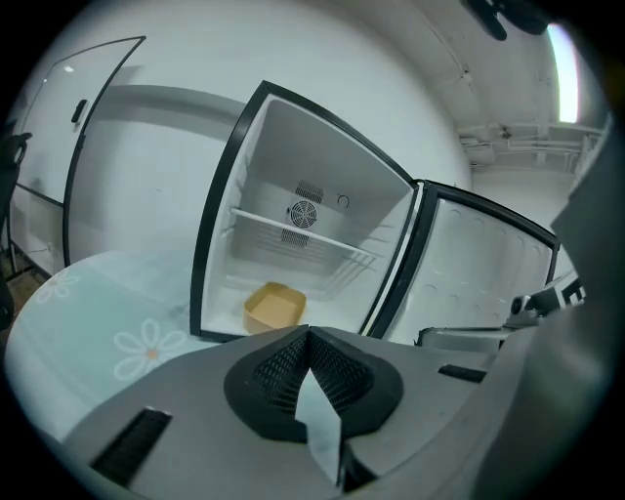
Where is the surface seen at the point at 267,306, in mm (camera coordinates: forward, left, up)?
(344, 114, -139)

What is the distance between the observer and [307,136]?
0.25m

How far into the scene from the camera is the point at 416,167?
96.6 centimetres

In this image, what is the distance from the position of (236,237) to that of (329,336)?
38.5 centimetres

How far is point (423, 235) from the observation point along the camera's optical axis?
0.945ft

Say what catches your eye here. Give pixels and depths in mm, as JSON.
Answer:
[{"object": "round fan grille", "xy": [303, 212], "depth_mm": 441}]

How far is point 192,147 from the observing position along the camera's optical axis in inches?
19.11

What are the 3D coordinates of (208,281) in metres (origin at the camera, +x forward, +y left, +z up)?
(0.201, 0.164, -0.049)

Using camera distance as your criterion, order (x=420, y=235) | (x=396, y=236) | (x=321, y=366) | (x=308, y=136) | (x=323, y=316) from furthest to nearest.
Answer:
(x=323, y=316)
(x=396, y=236)
(x=420, y=235)
(x=308, y=136)
(x=321, y=366)

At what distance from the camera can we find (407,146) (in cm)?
88.5

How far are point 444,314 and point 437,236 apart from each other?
179 mm

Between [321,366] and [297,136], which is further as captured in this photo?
[297,136]

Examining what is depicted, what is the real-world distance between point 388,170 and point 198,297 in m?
0.44

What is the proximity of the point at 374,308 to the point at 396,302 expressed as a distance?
65mm

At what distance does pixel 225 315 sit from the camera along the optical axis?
258mm

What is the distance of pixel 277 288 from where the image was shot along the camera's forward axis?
392 millimetres

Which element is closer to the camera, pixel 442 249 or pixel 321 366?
pixel 321 366

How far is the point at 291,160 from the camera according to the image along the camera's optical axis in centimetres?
35.8
